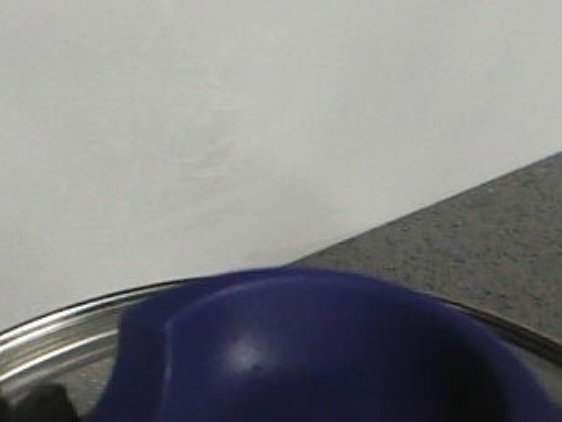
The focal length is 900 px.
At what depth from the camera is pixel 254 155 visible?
0.435 m

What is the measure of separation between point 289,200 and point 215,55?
0.098 metres

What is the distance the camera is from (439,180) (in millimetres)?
516

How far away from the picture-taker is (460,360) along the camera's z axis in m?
0.128

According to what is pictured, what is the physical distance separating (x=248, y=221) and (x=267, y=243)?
0.069 feet

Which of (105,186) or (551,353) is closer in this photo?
(551,353)

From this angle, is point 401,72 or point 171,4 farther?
point 401,72

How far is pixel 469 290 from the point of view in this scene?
45.6cm

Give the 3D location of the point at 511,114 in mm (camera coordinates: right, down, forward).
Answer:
(133, -56, 519)

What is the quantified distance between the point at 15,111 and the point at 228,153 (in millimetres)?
105

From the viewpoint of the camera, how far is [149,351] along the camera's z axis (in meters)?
0.129

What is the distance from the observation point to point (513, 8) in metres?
0.476

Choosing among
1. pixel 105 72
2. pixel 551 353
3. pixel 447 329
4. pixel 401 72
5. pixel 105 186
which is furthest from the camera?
pixel 401 72

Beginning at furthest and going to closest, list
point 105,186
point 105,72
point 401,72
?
1. point 401,72
2. point 105,186
3. point 105,72

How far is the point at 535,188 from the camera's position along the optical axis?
1.734ft

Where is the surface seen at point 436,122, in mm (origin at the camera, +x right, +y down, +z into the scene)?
(84, -48, 489)

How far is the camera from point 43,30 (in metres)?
0.349

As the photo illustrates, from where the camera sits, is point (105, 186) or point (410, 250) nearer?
point (105, 186)

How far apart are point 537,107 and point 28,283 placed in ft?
0.998

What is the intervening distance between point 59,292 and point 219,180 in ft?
0.295

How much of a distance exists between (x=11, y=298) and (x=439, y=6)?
0.247m

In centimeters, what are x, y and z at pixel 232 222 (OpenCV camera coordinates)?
(-2.4, 0.6, 45.0)

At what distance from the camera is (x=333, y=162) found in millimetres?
465
